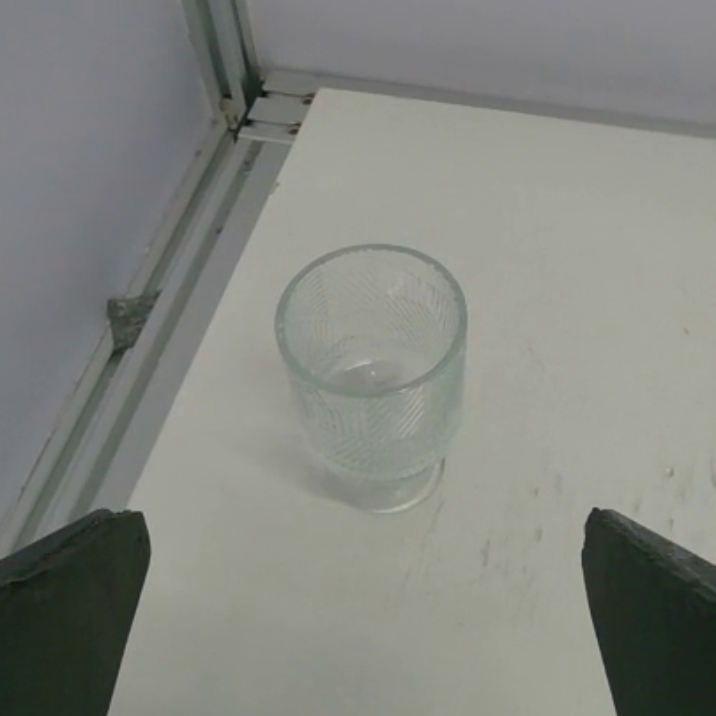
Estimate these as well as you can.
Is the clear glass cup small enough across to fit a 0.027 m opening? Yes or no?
no
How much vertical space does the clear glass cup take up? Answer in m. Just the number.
0.110
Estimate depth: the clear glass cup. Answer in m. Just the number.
0.320
